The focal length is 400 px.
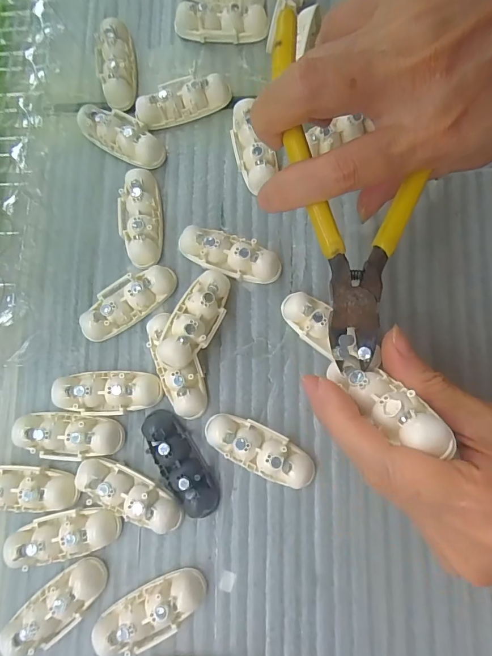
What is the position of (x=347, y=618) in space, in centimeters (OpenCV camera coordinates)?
(5.3, 15.3, 20.8)

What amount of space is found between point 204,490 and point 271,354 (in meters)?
0.09

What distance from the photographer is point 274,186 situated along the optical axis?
167mm

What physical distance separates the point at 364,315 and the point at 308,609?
0.16m

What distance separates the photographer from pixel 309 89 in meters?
0.14

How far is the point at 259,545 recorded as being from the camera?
0.711ft

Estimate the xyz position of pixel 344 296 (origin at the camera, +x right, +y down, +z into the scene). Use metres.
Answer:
(0.043, -0.014, 0.173)

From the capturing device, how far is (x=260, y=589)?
8.37 inches

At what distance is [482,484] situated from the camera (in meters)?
0.13

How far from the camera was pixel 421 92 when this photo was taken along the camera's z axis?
14.2 centimetres

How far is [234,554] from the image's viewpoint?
0.713ft

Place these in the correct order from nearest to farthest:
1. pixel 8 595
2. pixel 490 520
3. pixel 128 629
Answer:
pixel 490 520 < pixel 128 629 < pixel 8 595

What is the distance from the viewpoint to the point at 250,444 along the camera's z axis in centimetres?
21.3

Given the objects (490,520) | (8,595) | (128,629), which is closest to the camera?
(490,520)

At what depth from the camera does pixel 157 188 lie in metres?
0.25

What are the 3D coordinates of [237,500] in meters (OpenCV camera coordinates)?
(-0.005, 0.096, 0.220)

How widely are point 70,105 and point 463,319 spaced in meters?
0.29

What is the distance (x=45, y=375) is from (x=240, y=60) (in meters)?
0.24

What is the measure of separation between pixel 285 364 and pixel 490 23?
170 mm

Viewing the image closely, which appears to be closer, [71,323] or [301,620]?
[301,620]

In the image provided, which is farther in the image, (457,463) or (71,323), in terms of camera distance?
(71,323)

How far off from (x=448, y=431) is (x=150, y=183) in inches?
8.45
